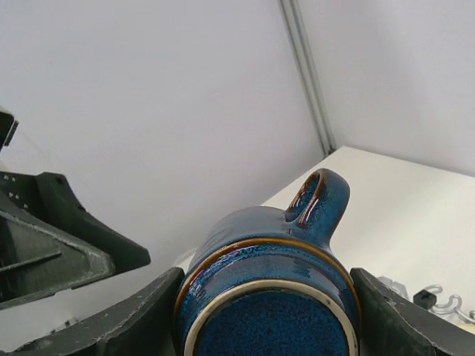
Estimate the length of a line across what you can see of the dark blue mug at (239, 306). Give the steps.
Real size ≈ 5.7 cm
Edge pixels: (173, 312), (355, 296)
Size in the image = √((355 − 173)² + (312 − 296)²) = 183 px
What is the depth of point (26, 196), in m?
0.283
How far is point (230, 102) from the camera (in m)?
0.795
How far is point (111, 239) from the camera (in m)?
0.283
